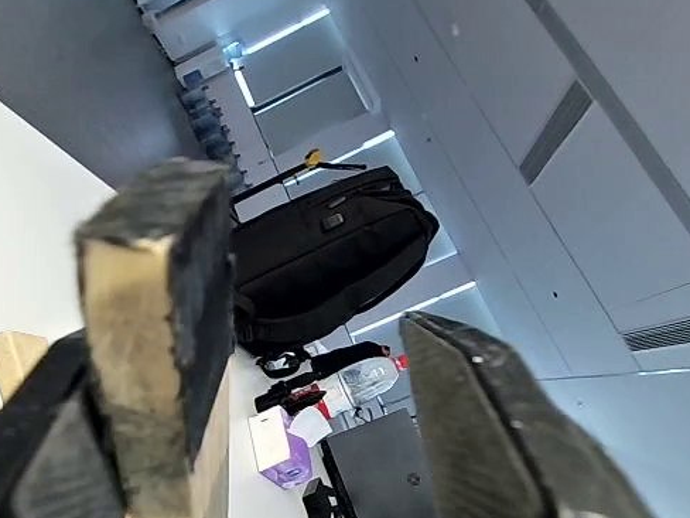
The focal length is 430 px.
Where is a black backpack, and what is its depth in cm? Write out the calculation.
Position in the image: (320, 258)
Edges: (300, 196), (352, 316)
Span in pixels = sqrt((352 - 300)^2 + (316 - 196)^2) = 131 px
Actual span: about 25.2 cm
Depth = focal length * actual span / span in pixels = 430 * 25.2 / 131 = 82.7 cm
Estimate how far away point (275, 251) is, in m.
0.779
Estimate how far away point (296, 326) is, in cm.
83.6
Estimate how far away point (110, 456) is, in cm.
6.6
